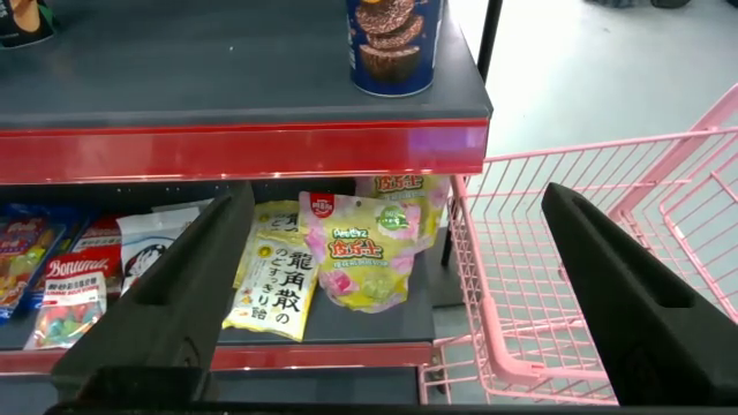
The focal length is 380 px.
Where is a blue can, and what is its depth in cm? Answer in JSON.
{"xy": [393, 24], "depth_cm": 24.1}
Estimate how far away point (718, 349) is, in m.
0.066
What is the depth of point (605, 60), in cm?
221.2
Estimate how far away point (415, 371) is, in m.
0.743
